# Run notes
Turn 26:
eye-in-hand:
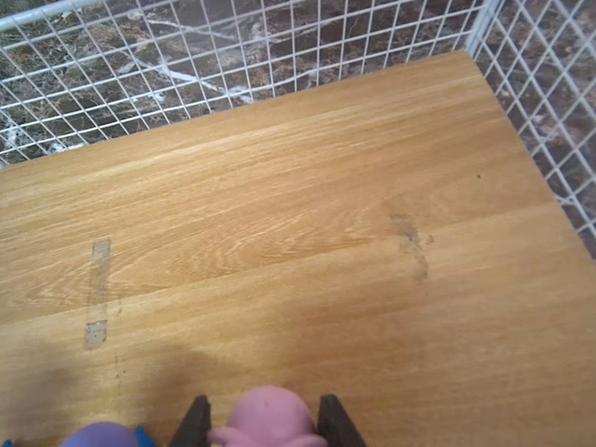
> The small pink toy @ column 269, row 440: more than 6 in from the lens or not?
No
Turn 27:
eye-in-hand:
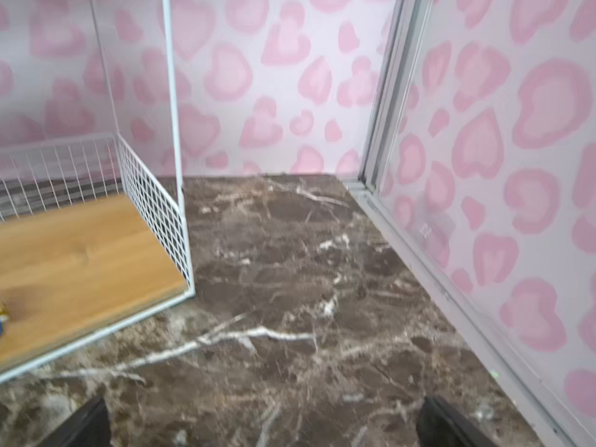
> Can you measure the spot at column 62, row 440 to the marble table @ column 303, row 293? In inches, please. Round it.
9 in
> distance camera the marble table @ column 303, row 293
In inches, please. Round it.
12 in
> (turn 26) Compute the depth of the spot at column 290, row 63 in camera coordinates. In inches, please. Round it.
9 in
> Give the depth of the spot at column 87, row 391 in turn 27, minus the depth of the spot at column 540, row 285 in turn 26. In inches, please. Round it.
2 in
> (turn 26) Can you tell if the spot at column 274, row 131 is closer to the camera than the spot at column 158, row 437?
No
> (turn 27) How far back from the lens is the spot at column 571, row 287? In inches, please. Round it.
12 in
